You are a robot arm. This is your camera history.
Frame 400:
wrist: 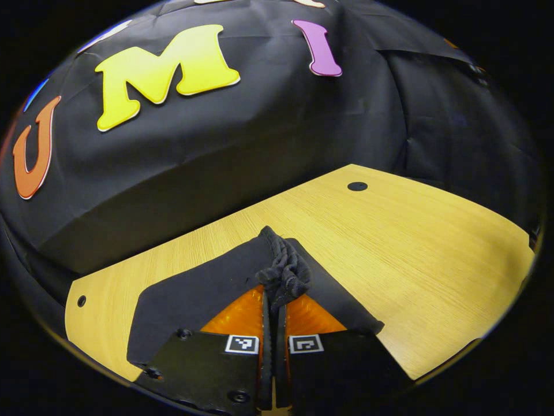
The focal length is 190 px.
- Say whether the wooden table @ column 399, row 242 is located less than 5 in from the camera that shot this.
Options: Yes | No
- No
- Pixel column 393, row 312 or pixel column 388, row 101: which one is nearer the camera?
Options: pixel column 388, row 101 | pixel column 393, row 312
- pixel column 393, row 312
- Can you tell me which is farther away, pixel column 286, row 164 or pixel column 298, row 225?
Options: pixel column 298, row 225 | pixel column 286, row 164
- pixel column 286, row 164
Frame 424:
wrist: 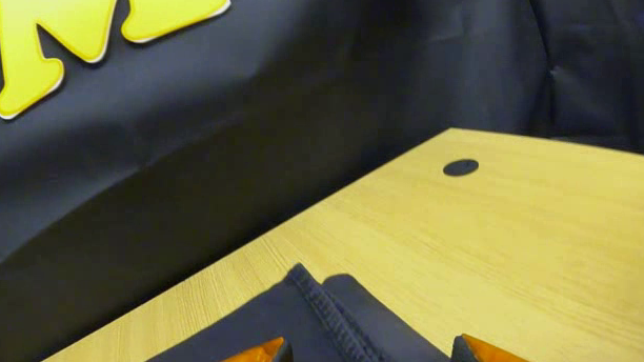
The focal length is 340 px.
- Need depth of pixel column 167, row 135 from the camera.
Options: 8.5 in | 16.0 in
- 16.0 in
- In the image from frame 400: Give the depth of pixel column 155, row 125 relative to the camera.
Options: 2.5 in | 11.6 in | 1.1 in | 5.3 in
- 11.6 in
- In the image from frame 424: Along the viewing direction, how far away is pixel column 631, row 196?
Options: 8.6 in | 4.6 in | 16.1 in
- 8.6 in
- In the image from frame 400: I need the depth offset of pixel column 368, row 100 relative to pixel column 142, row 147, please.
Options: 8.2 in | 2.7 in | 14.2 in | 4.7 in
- 8.2 in
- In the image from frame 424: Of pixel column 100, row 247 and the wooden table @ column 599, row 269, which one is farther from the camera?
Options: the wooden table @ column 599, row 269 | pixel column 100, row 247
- pixel column 100, row 247
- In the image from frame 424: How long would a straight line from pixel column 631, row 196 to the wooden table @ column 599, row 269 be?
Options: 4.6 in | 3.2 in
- 4.6 in
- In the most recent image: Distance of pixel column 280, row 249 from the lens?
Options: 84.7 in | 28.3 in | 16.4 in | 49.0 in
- 16.4 in
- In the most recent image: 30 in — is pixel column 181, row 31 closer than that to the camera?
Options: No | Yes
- Yes
